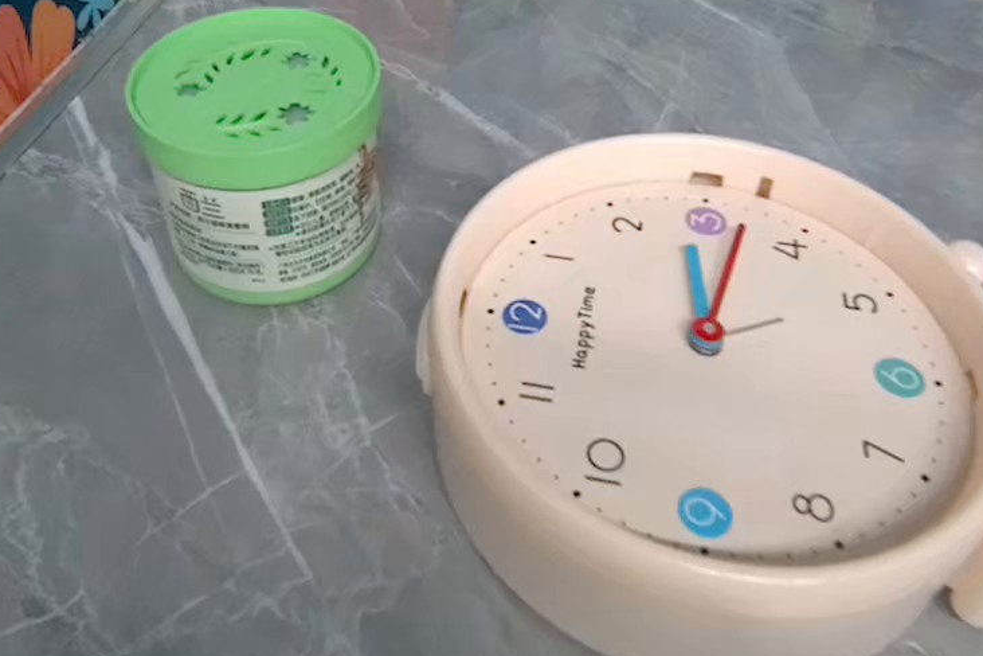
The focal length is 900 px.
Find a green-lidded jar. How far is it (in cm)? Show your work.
Pixel: (254, 93)
Opposite edges: (253, 10), (253, 303)
Apparent size = 303 - 10 = 293 px
Physical size: about 8.1 cm
Distance = focal length * physical size / apparent size = 900 * 8.1 / 293 = 24.9 cm
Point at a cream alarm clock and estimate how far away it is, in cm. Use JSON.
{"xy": [720, 367], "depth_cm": 20.3}
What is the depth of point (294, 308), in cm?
26.0
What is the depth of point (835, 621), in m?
0.16
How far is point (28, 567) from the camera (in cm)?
20.7
